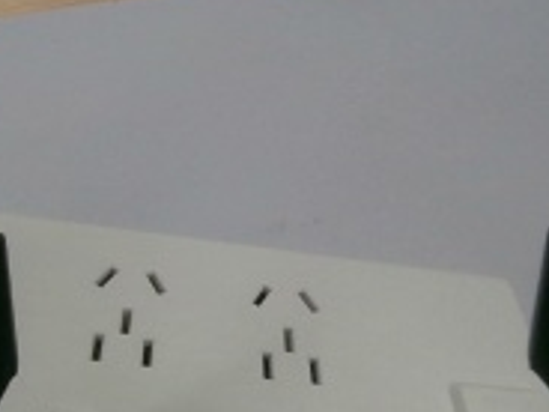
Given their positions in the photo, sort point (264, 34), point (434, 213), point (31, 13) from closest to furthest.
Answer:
point (434, 213) → point (31, 13) → point (264, 34)

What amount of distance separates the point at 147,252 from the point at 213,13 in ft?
0.695

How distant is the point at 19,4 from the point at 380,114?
20.8cm

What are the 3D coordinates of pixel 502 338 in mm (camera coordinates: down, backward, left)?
(39, -196, -66)

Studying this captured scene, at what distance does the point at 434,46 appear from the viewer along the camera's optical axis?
1.276 ft

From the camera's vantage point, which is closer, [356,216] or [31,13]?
[356,216]

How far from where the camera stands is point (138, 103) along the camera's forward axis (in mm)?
280

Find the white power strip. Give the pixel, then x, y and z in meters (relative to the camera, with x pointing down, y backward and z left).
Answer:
(171, 392), at (0.045, -0.154, 0.025)

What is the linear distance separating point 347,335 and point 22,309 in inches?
3.46

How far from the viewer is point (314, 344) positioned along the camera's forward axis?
176 mm

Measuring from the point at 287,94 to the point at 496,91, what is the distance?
12.5 centimetres

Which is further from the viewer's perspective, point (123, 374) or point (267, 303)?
point (267, 303)

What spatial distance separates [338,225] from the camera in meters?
0.252

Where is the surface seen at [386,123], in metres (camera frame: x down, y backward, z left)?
(-0.039, -0.314, -0.052)

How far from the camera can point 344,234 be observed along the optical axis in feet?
0.816

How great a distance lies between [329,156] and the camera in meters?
0.284

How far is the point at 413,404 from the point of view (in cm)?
17.0

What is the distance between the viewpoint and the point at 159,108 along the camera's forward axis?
11.06 inches
